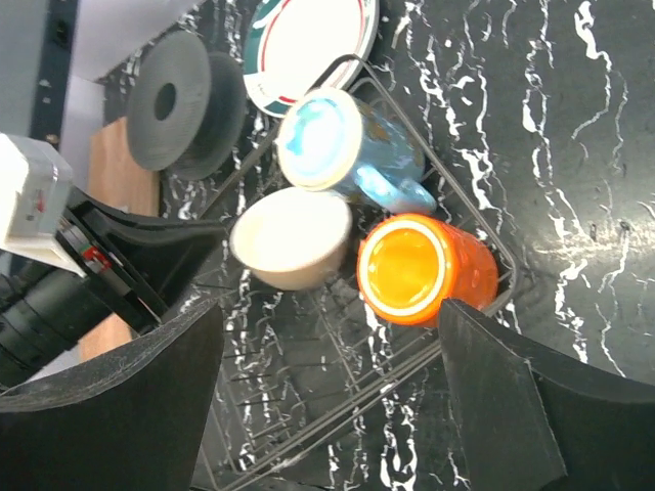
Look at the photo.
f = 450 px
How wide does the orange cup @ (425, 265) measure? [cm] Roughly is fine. 8
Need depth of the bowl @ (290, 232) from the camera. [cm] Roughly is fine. 42
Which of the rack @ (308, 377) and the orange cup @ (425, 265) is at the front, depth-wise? orange cup
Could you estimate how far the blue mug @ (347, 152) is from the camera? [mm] 332
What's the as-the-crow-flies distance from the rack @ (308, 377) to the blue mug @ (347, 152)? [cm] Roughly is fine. 28
